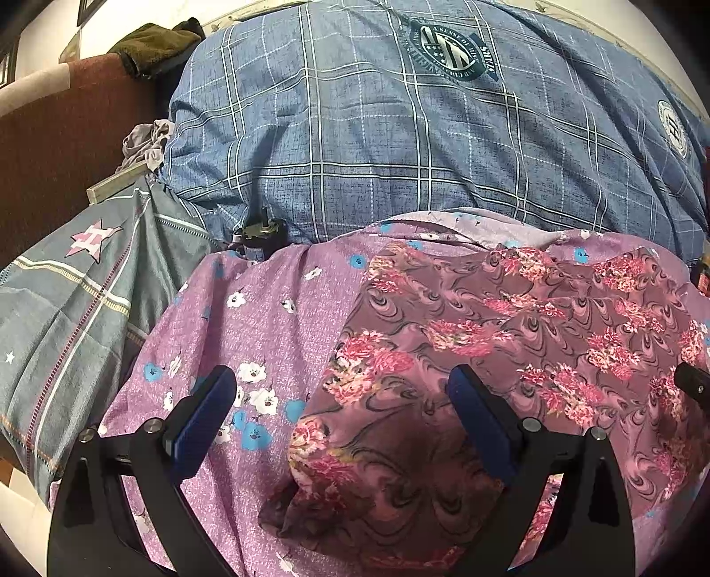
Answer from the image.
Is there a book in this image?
No

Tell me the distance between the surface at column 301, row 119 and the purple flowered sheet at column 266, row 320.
11.4 inches

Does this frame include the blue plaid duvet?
Yes

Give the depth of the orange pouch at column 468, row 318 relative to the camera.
Not in frame

